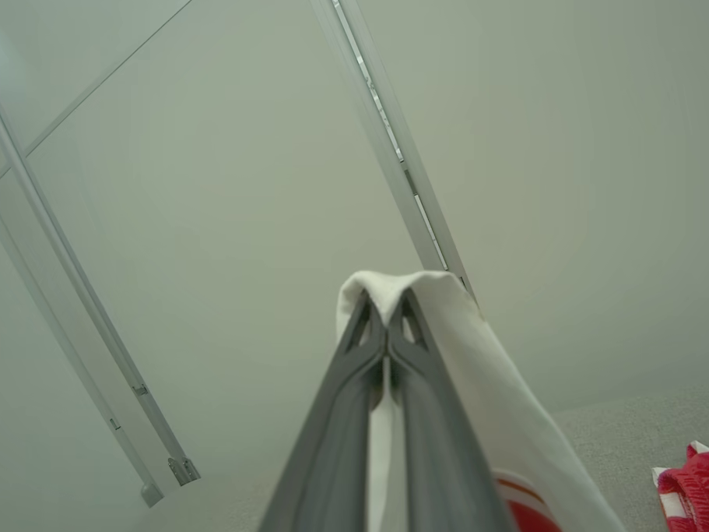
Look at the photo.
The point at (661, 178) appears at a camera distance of 22.5 in.
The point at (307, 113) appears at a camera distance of 29.0 in.
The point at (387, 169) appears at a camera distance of 28.3 in.
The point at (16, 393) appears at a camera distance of 35.5 in.
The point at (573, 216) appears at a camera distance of 25.0 in.
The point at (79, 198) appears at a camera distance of 38.9 in.
